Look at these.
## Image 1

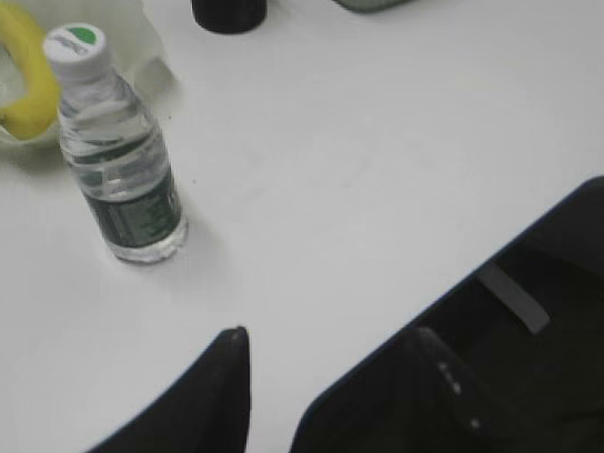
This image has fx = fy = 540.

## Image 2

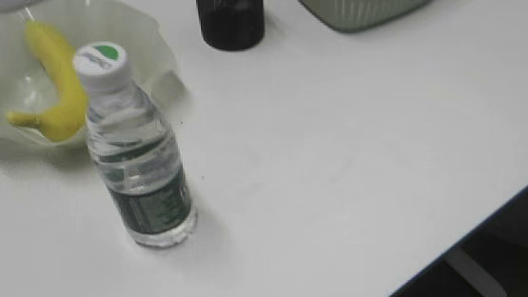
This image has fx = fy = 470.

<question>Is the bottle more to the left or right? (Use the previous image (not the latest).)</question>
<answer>Left</answer>
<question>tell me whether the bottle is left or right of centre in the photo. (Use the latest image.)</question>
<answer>Left</answer>
